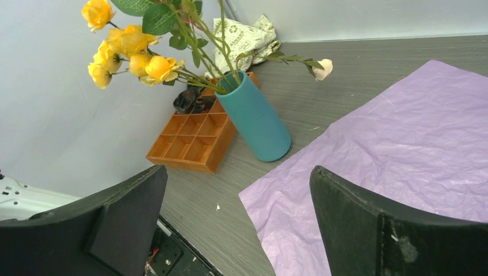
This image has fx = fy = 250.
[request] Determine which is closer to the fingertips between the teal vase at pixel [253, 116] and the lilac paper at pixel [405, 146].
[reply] The teal vase
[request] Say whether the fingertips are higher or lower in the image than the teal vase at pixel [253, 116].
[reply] Lower
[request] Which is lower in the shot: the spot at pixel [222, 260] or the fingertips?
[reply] The spot at pixel [222, 260]
